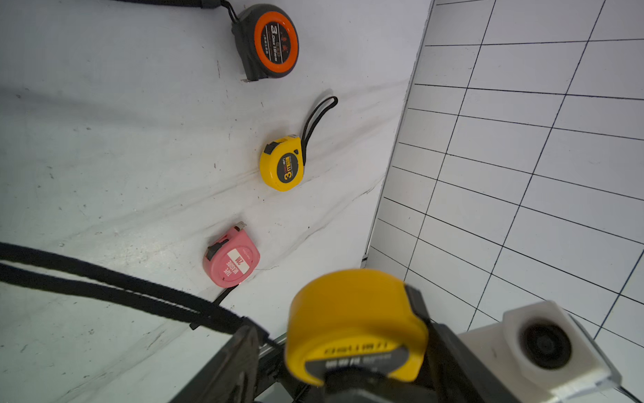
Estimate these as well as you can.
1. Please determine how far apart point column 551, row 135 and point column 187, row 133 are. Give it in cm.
About 57.4 centimeters
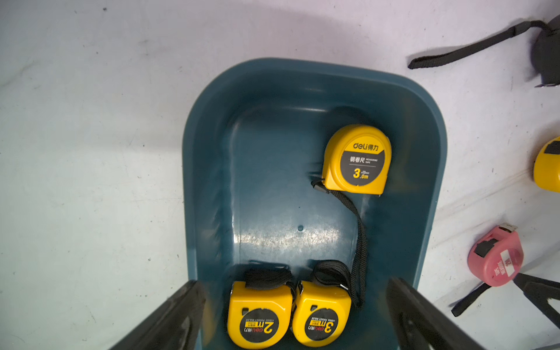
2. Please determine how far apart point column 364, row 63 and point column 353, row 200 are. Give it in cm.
About 11.7 centimeters
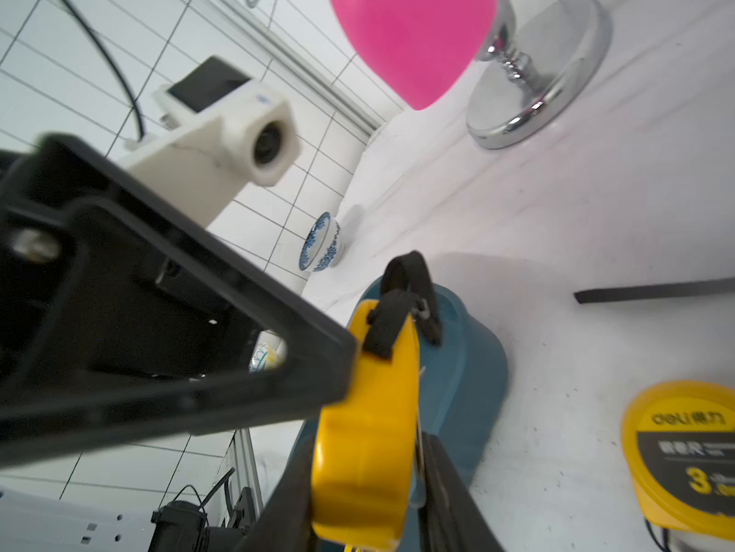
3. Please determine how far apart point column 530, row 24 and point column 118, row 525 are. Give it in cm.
About 65.9 centimeters
